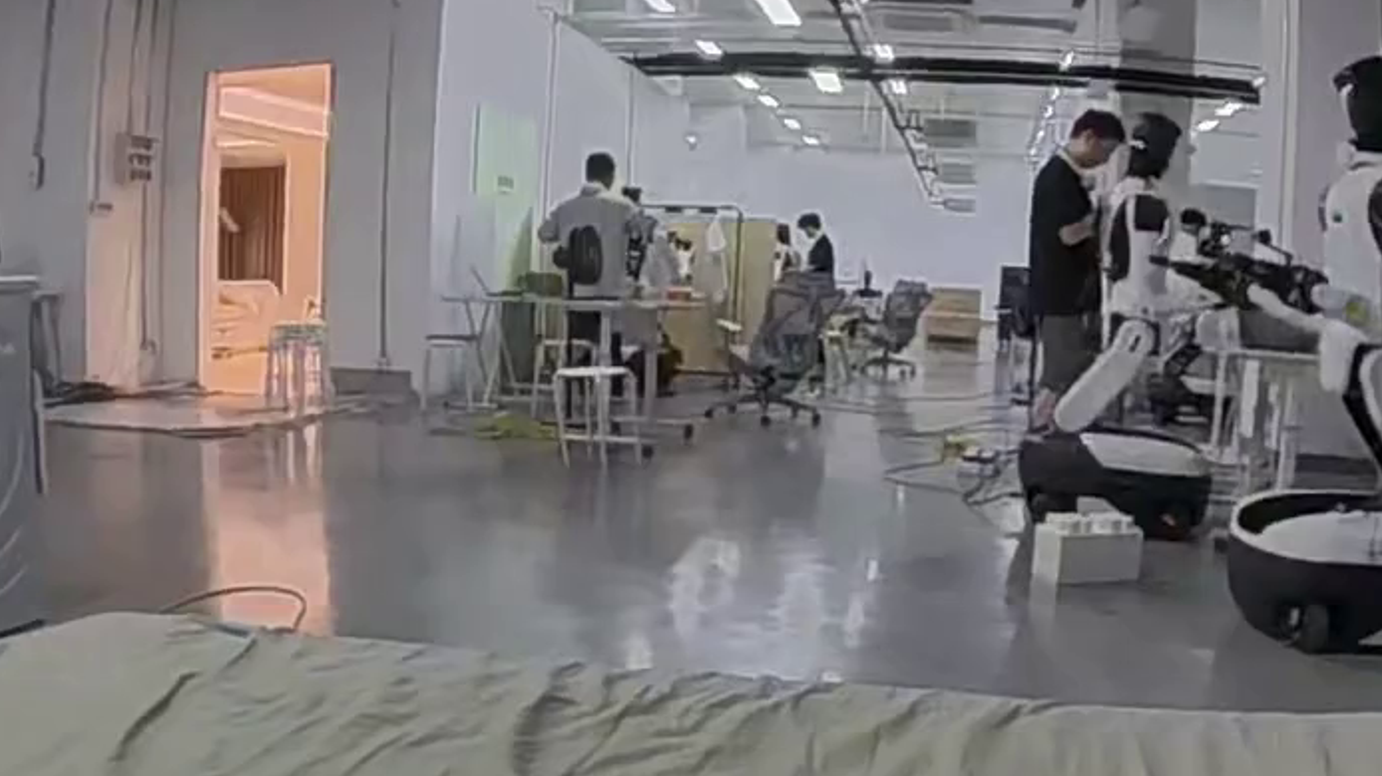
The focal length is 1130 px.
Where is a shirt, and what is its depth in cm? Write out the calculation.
Position in the image: (1062, 271)
Edges: (1063, 158), (1063, 315)
Apparent span = 315 - 158 = 157 px
Real span ≈ 65.9 cm
Distance = focal length * real span / apparent span = 1130 * 65.9 / 157 = 474.3 cm
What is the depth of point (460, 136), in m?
6.754
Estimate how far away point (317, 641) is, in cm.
105.6
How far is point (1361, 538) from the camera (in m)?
2.672
